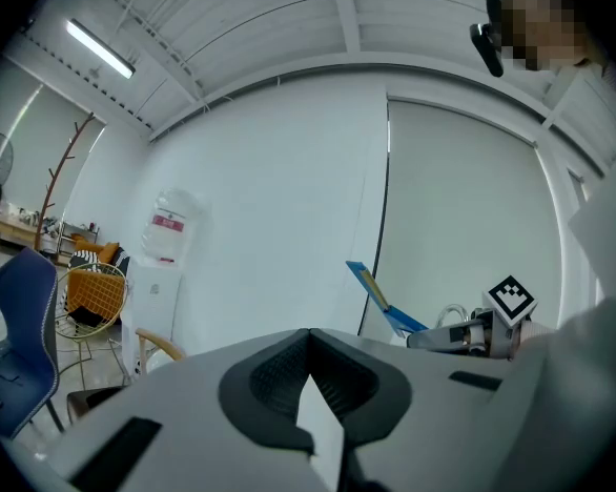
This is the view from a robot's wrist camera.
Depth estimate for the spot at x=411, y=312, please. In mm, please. approximately 626mm
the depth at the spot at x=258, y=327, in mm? approximately 648mm
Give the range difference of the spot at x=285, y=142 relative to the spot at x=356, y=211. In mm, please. approximately 234mm
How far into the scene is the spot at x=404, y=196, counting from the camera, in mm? approximately 769mm
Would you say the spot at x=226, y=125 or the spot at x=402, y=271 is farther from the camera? the spot at x=226, y=125
